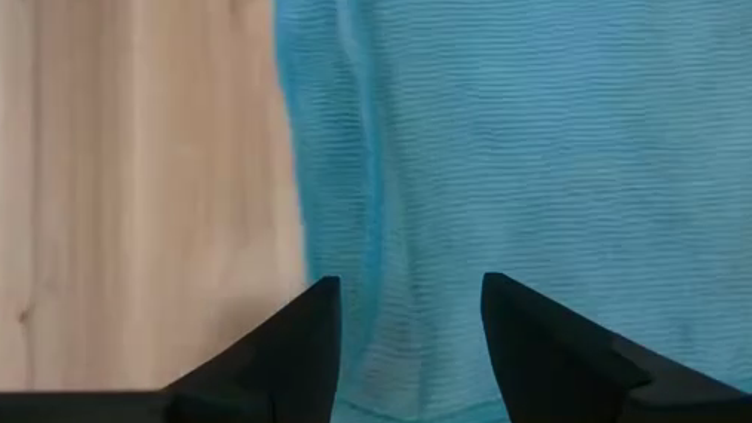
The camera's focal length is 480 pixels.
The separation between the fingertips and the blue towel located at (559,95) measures eight centimetres.
